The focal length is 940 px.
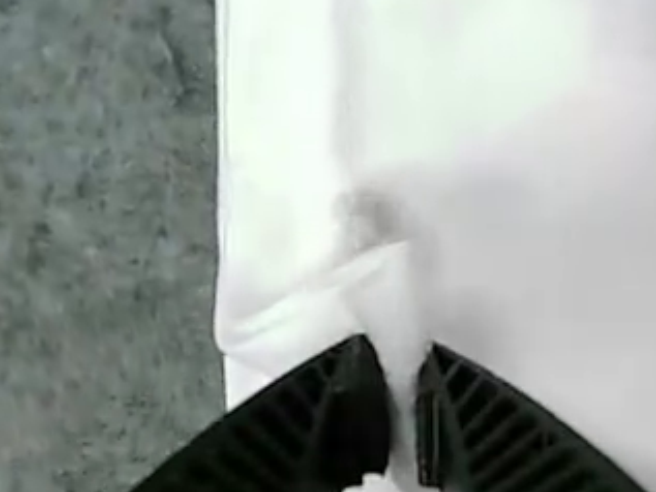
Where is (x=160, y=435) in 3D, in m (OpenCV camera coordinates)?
(-0.027, 0.031, 0.158)

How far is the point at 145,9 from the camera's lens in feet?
0.496

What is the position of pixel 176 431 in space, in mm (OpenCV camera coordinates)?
(-24, 30, 158)

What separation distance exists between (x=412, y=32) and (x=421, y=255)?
0.113 ft

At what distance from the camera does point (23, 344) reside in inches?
6.27

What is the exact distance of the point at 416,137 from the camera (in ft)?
0.475

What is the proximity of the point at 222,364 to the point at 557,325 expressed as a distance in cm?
5.4

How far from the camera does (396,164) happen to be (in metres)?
0.145

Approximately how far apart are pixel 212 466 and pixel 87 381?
61 mm

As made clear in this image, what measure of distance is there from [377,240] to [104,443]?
0.056m

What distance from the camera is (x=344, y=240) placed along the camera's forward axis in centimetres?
14.6

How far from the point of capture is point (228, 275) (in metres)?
0.150

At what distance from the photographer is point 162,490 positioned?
0.328ft

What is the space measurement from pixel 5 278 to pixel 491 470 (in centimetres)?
9.2

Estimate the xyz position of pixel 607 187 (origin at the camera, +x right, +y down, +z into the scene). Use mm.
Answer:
(43, -9, 142)

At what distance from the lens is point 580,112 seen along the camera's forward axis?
14.1 cm

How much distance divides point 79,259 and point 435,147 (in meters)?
0.060

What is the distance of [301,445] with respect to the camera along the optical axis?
0.108 m
